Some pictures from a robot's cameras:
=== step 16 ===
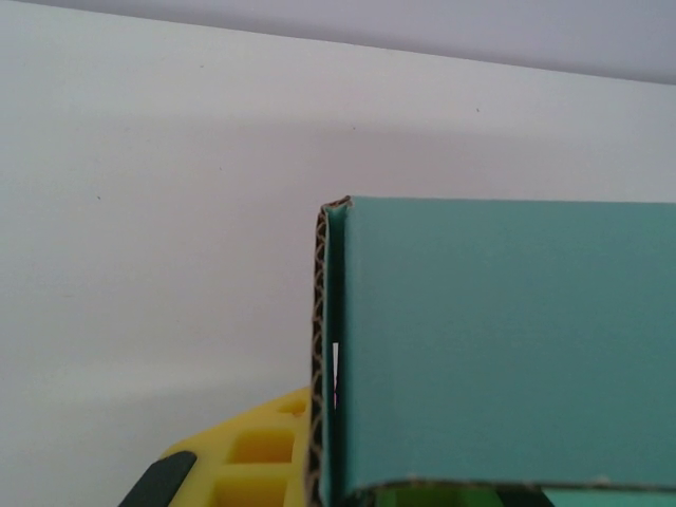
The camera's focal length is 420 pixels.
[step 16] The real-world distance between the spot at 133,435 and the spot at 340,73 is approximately 31.9 cm.
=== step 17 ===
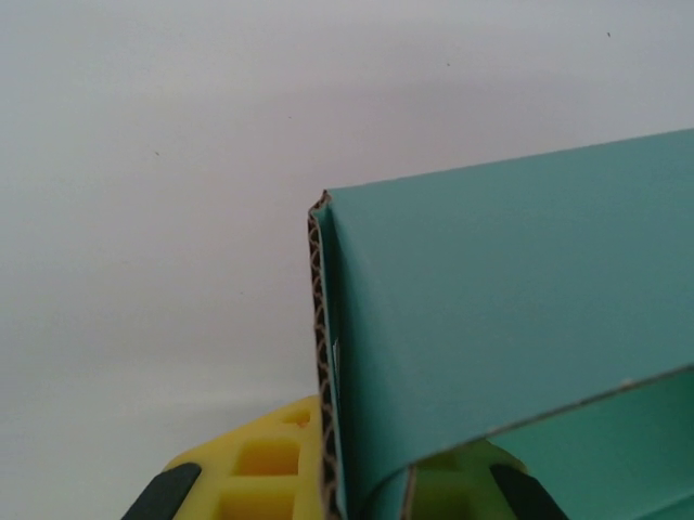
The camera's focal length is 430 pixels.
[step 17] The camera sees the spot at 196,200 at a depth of 22.8 cm.
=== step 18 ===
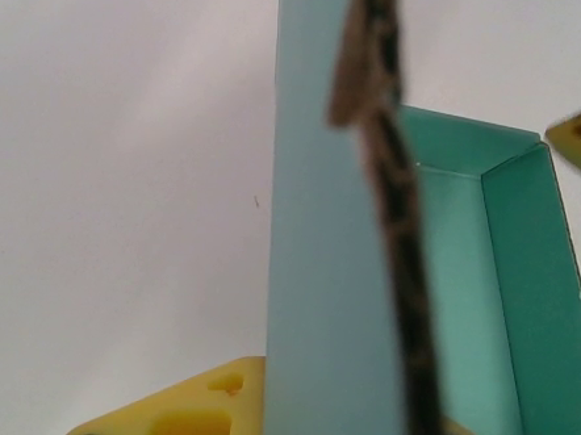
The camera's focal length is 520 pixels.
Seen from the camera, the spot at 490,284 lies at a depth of 27.1 cm.
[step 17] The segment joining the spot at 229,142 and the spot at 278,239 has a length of 6.7 cm.
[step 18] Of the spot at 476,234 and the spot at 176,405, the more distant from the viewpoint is the spot at 476,234.
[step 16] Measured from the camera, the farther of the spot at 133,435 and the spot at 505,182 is the spot at 505,182.
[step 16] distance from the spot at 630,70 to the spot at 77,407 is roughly 64.5 cm
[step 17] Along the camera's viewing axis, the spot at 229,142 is 24.4 cm out.
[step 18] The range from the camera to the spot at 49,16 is 37.6 cm.
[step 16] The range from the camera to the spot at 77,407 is 20.3 cm.
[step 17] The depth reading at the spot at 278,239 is 22.6 cm.
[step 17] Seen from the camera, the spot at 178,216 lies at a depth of 22.4 cm.
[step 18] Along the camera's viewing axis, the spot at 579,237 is 31.3 cm out.
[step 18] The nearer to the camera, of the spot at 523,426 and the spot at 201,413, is the spot at 201,413.
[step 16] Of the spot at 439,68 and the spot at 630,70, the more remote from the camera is the spot at 630,70.
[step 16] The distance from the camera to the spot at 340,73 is 37.0 cm.
